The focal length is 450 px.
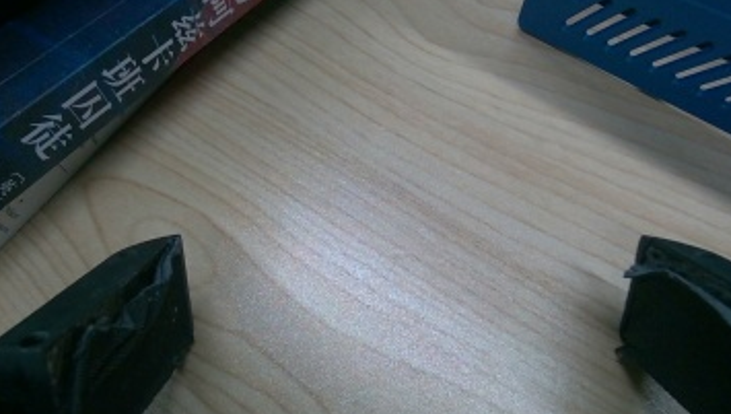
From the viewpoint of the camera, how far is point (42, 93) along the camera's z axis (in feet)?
0.290

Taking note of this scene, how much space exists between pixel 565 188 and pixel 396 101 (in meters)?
0.050

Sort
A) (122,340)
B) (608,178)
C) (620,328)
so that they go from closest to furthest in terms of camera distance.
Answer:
(122,340)
(620,328)
(608,178)

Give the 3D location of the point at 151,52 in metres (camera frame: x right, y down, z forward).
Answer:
(-0.049, -0.036, 0.104)

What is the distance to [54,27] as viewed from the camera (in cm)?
9.6

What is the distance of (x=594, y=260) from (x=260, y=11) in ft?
0.399

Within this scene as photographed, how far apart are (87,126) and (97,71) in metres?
0.013

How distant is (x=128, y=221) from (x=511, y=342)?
93mm

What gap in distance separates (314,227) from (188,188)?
1.35 inches

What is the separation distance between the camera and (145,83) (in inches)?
4.22

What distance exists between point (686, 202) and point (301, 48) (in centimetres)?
11.2

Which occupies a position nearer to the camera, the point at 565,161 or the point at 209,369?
the point at 209,369

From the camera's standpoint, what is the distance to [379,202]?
110mm

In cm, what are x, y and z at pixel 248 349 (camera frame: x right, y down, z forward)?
(-2.5, 3.0, 9.3)

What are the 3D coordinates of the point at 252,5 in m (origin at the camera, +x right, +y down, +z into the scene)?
(-0.031, -0.055, 0.124)

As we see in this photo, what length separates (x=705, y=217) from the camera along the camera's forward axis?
0.352 ft

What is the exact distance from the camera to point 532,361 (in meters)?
0.092

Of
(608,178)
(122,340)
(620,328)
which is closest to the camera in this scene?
(122,340)

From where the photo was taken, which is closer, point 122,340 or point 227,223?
point 122,340

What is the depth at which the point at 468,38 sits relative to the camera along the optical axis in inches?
5.42

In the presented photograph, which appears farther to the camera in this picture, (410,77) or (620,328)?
(410,77)

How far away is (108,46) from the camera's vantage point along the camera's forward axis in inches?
3.74

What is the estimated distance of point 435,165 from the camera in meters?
0.115
